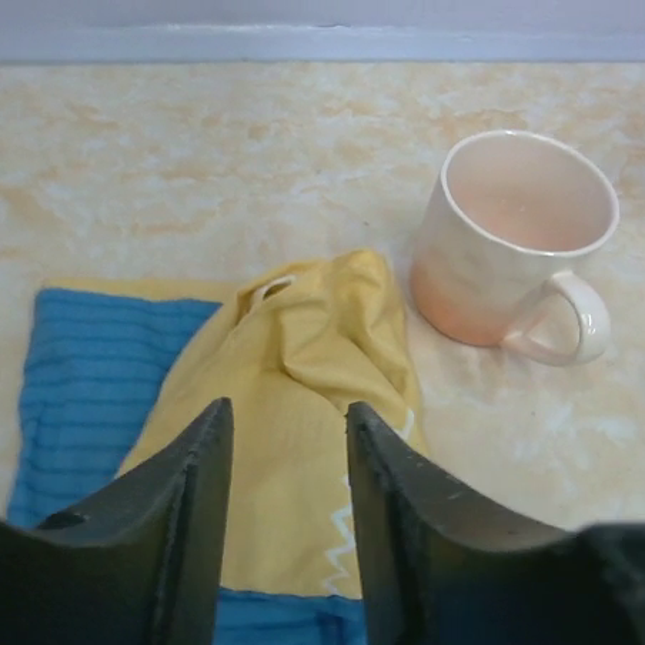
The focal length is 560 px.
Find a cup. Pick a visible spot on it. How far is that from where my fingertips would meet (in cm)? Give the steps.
Where the fingertips would meet: pixel (290, 415), depth ≈ 14.9 cm
Cup: pixel (522, 207), depth ≈ 31.7 cm
Forward = object depth - fingertip depth = 31.7 - 14.9 = 16.8 cm
Right of the fingertips ≈ 13.4 cm
Down from the fingertips ≈ -9.7 cm
Distance = √(forward² + right² + down²) = √(16.8² + 13.4² + (-9.7)²) = 23.6 cm
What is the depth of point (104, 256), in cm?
35.0
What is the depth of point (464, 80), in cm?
47.1
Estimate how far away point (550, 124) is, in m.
0.44
